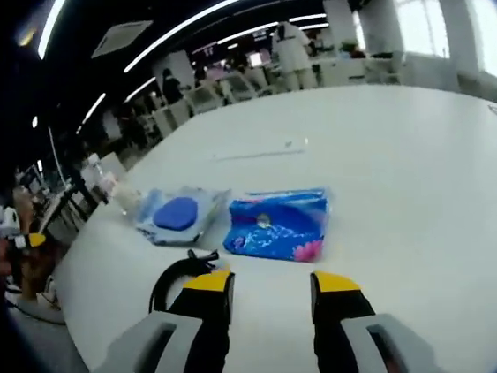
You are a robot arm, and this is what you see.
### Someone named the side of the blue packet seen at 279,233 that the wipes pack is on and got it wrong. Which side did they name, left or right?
Right

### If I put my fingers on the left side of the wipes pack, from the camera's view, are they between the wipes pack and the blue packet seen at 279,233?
No

